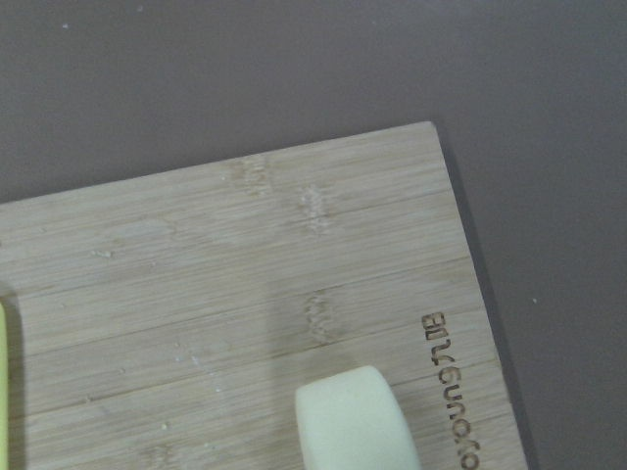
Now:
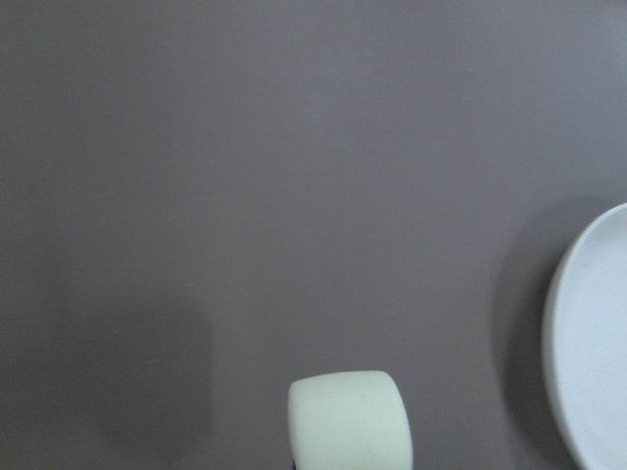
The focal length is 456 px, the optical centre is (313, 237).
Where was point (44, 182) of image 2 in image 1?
out of view
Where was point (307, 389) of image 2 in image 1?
moved
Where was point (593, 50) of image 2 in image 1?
out of view
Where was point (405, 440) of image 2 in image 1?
moved
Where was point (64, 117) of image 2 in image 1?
out of view
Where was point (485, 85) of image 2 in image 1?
out of view
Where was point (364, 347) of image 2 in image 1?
out of view
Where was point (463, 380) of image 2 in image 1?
out of view
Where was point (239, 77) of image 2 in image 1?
out of view
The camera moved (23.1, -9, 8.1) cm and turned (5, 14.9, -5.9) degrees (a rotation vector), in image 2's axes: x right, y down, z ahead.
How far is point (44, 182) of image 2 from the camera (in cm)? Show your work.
Same point in image 1: out of view, so can't triangulate
Depth ≈ 20.9 cm
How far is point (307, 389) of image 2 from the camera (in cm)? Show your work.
Same point in image 1: it moved, so can't triangulate
Depth ≈ 12.8 cm
